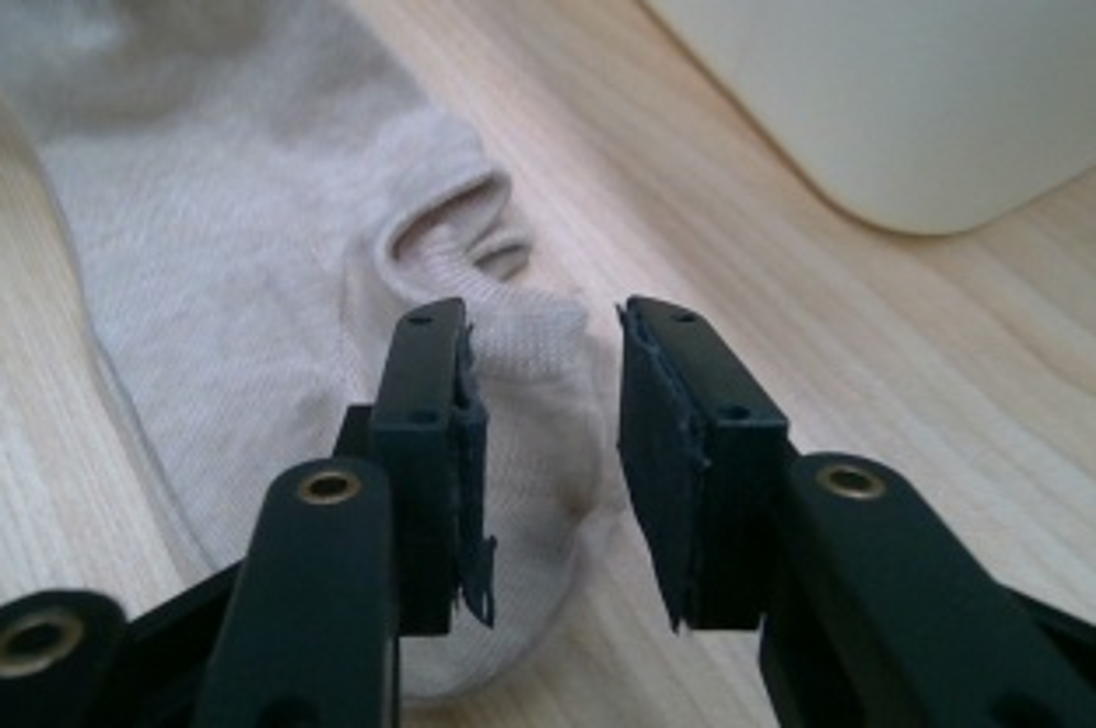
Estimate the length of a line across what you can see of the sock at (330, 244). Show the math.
Real span ≈ 8.4 cm
Endpoints: (102, 351), (499, 167)
Span in pixels = √((499 - 102)² + (351 - 167)²) = 438 px
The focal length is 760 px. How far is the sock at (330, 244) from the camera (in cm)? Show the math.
Depth = focal length · real span / span in pixels = 760 · 8.4 / 438 = 14.6 cm
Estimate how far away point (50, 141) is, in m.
0.168
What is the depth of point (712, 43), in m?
0.178
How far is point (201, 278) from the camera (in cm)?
14.7
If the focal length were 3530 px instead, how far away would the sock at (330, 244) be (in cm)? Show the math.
Depth = focal length · real span / span in pixels = 3530 · 8.4 / 438 = 67.7 cm
